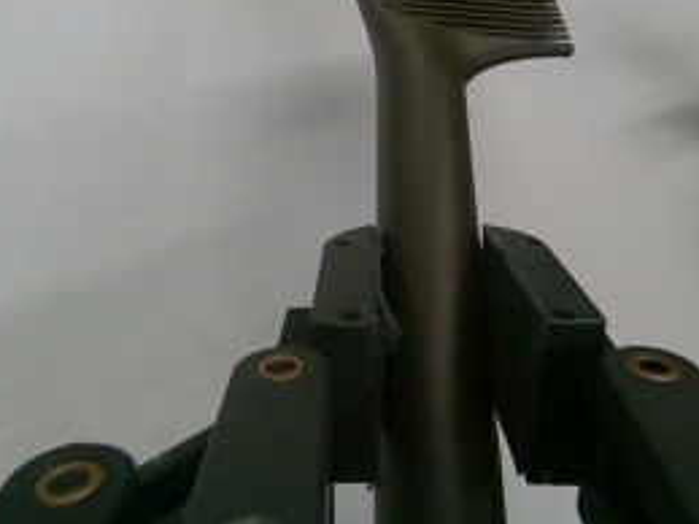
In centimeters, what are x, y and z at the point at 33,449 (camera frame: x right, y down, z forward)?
(-7.1, 4.2, 13.2)

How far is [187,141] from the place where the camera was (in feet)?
0.629

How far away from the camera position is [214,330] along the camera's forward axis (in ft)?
0.533

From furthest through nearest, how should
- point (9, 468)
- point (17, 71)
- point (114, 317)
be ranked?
point (17, 71)
point (114, 317)
point (9, 468)

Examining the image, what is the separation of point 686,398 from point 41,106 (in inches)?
7.24

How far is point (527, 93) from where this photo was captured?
286mm

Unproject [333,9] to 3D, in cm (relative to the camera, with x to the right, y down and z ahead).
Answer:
(-0.7, -11.1, 25.8)

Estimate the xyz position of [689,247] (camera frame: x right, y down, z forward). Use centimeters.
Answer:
(16.3, -0.7, 27.3)

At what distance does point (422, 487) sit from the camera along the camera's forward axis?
7.9cm

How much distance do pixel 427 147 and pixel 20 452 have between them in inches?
4.36

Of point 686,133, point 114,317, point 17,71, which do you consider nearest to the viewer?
point 114,317

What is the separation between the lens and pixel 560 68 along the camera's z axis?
1.019 ft

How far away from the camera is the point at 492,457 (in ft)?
0.272

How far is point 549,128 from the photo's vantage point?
10.94 inches

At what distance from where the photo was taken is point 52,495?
0.056 metres

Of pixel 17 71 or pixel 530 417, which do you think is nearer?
pixel 530 417

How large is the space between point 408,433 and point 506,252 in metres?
0.030

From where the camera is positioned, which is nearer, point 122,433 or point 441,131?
point 441,131

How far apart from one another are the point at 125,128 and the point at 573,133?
0.675 ft

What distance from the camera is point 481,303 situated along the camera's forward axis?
9.1 cm

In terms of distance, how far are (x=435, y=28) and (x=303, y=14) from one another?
143 mm

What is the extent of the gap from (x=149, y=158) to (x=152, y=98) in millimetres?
25

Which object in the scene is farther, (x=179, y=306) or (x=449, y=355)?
(x=179, y=306)
